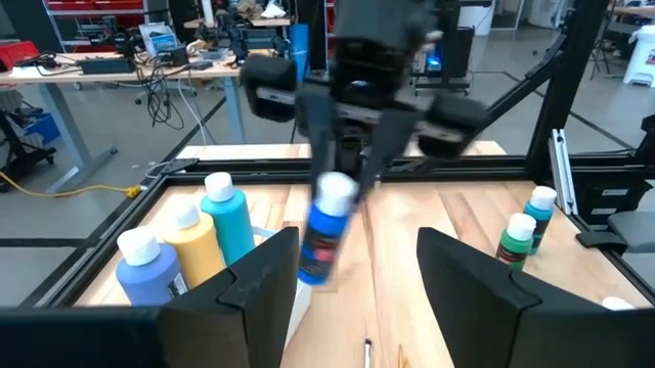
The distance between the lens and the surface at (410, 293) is 42.4 cm.
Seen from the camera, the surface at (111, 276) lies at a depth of 45.8 cm.
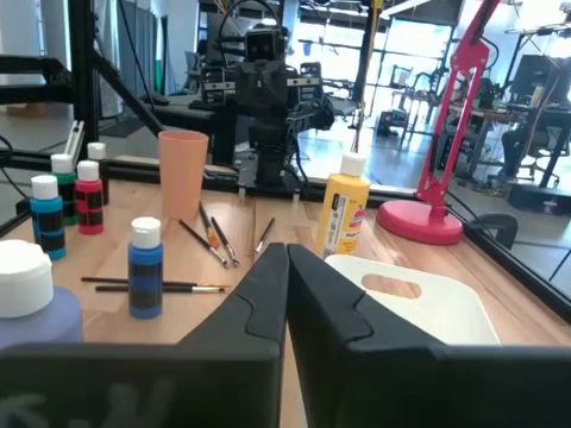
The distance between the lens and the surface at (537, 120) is 391.4 cm.
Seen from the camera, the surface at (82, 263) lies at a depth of 44.6 cm.
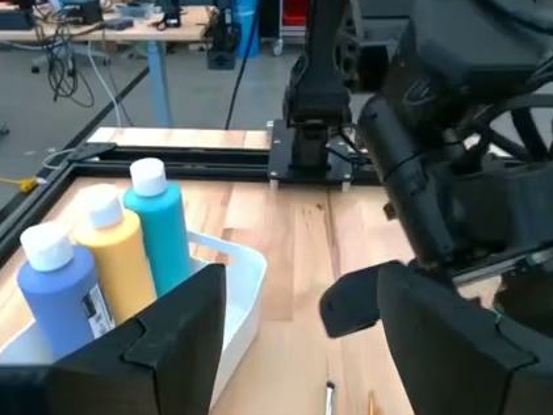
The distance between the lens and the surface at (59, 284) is 26.9 cm.
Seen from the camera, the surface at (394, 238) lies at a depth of 54.5 cm.
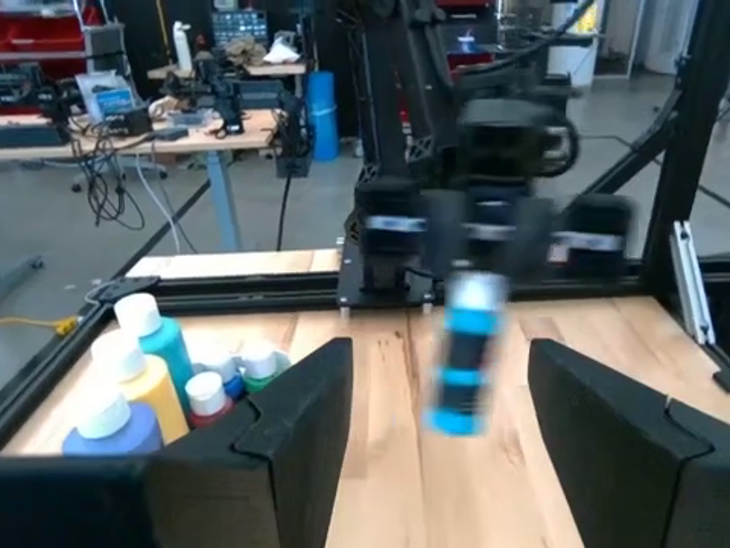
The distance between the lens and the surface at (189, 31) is 389.0 cm.
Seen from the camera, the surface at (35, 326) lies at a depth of 227.0 cm.
